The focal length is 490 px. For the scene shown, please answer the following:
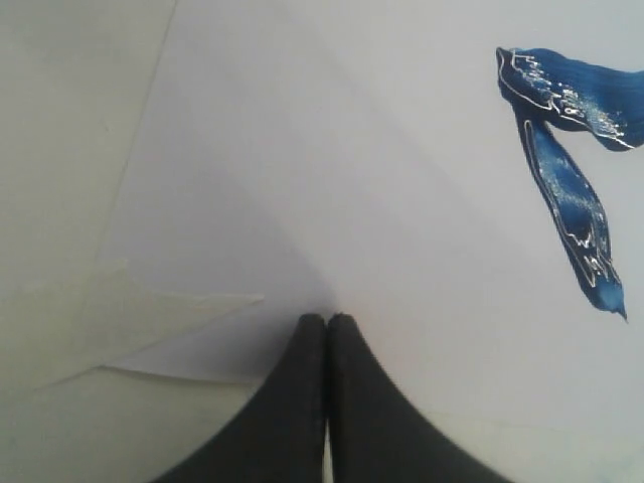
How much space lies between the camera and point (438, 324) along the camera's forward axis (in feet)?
0.503

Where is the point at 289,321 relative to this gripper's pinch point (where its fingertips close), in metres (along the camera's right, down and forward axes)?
(-0.010, -0.004, 0.013)

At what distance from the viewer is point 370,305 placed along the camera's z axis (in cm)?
14.3

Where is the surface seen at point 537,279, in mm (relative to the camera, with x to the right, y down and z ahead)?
(75, 21, 171)

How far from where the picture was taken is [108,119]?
11.5cm

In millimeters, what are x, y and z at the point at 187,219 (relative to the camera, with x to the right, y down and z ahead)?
(-33, 0, 123)

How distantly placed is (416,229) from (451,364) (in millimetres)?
44

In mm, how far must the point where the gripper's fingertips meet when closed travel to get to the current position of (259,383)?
23

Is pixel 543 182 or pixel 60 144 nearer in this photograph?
pixel 60 144

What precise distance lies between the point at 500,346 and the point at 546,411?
3.1cm

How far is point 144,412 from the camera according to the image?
0.118 meters

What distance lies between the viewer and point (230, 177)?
0.418 ft

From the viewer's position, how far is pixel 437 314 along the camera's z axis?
15.3cm

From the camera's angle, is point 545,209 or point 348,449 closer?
point 348,449

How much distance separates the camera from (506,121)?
167 millimetres

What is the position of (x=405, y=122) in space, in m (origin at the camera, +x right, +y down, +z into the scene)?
(0.026, -0.029, 0.150)

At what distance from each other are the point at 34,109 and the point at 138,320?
0.171ft

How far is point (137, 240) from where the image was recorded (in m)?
0.117

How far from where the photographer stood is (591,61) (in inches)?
7.27

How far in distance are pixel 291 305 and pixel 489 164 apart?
0.081 metres

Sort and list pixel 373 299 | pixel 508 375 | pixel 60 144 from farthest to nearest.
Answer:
pixel 508 375, pixel 373 299, pixel 60 144

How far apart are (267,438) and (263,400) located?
11mm

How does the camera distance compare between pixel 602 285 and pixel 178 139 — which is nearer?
pixel 178 139

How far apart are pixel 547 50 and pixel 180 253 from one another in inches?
5.63

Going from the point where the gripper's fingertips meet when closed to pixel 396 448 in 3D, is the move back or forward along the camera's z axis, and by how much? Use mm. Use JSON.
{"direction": "back", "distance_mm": 53}

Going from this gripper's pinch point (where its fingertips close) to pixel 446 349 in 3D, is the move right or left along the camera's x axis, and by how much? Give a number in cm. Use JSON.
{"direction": "right", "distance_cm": 3.7}

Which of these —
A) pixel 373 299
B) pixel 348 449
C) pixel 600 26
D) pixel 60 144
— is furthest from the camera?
pixel 600 26
